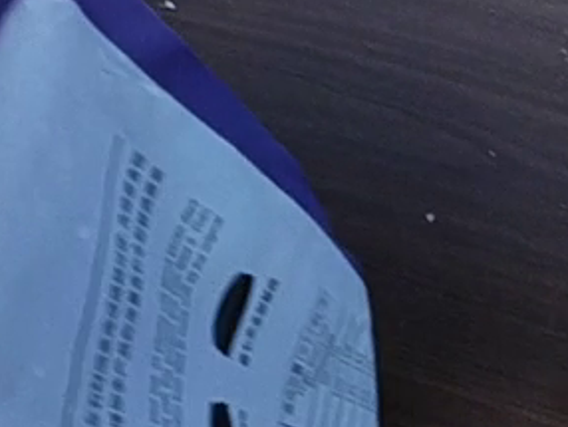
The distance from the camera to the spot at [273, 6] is 0.45m.
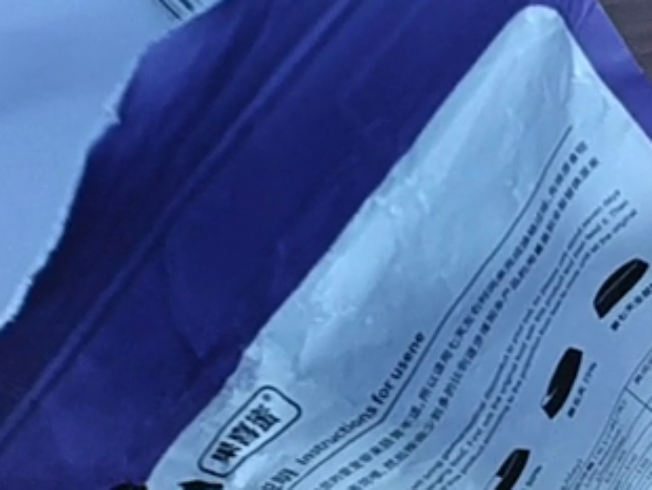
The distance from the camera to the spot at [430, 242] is 0.13m.
